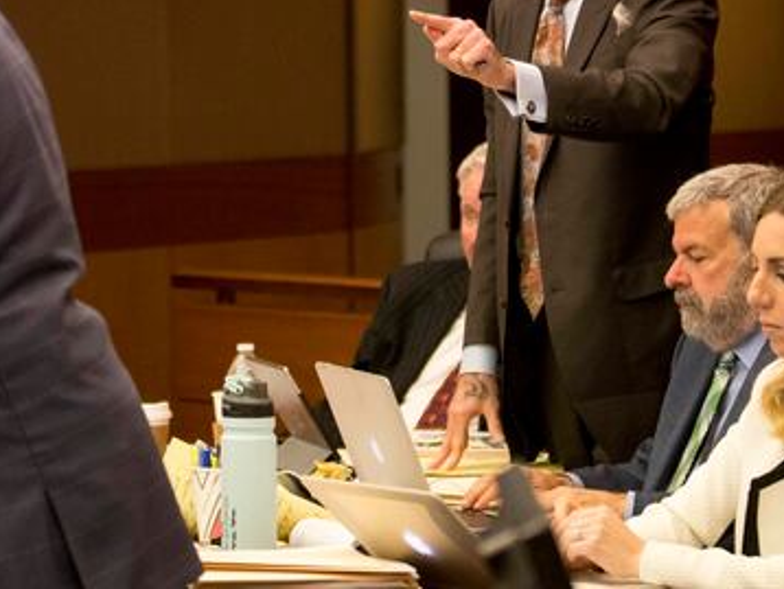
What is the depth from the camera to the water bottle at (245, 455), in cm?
565.2
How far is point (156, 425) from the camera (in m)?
6.352
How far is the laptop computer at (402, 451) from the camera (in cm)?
598.4
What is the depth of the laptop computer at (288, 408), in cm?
692.2
